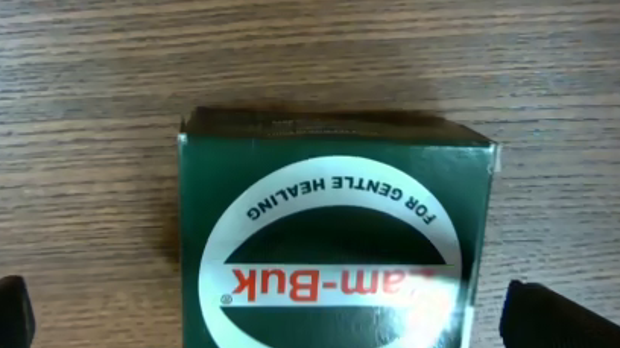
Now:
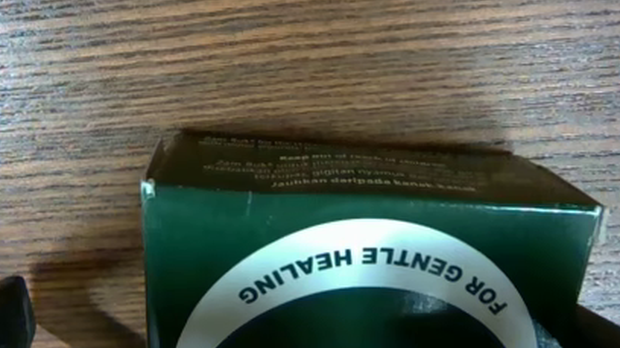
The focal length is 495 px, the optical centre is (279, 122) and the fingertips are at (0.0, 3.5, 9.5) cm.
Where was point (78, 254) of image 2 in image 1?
[95, 195]
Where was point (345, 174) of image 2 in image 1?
[318, 128]
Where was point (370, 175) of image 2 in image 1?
[335, 129]
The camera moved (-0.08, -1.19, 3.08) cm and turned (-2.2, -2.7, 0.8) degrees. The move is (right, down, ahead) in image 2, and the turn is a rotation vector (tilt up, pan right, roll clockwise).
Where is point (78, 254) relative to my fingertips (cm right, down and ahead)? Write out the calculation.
In image 1: (95, 195)
Lens distortion: small
Without the rotation = (95, 195) rotated by (2.2, 2.7, -0.8) degrees = (123, 177)
Shift in y = 177 - 254 = -77 px
Pixels from centre = 177 - 122 = 55 px
Depth = (focal length * move down - pixels from centre * move ahead) / shift = (495 * (-1.19) - 55 * 3.08) / (-77) = (-589.05 - 169.4) / (-77) = -758.45 / (-77) = 9.9 cm
Right of the camera = (x - centre x) * depth / focal length = (78 - 279) * 9.9 / 495 = -4.0 cm
Down from the camera = (y - centre y) * depth / focal length = (254 - 122) * 9.9 / 495 = 2.6 cm
Offset = (right, down, depth) - fingertips = (-4.0, 2.6, 9.9) - (0.0, 3.5, 9.5) = (-4.0, -0.9, 0.4) cm
Between the fingers? maybe
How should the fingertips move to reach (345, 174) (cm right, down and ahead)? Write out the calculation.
In image 1: (318, 128)
Lens distortion: small
Without the rotation = (318, 128) rotated by (2.2, 2.7, -0.8) degrees = (342, 108)
Shift in y = 108 - 174 = -66 px
Pixels from centre = 108 - 122 = -14 px
Depth = (focal length * move down - pixels from centre * move ahead) / shift = (495 * (-1.19) - (-14) * 3.08) / (-66) = (-589.05 - (-43.12)) / (-66) = -545.93 / (-66) = 8.3 cm
Right of the camera = (x - centre x) * depth / focal length = (345 - 279) * 8.3 / 495 = 1.1 cm
Down from the camera = (y - centre y) * depth / focal length = (174 - 122) * 8.3 / 495 = 0.9 cm
Offset = (right, down, depth) - fingertips = (1.1, 0.9, 8.3) - (0.0, 3.5, 9.5) = (1.1, -2.6, -1.2) cm
Between the fingers? no
